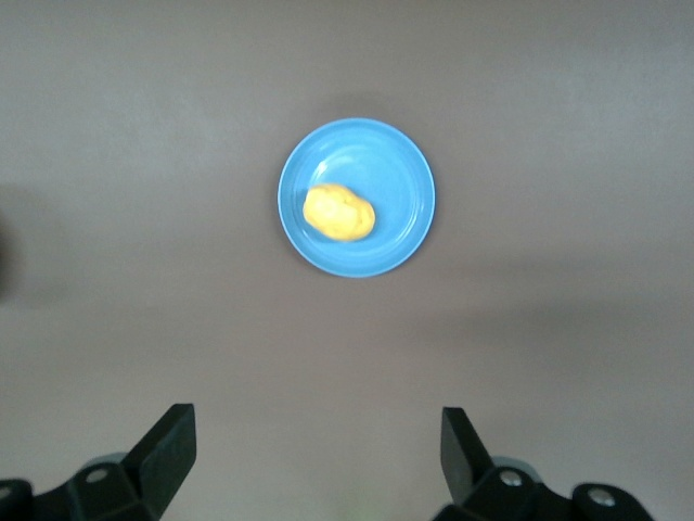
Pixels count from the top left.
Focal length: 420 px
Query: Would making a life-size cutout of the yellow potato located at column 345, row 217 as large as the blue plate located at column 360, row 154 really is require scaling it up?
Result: yes
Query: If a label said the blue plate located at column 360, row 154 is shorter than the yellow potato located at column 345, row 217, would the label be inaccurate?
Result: yes
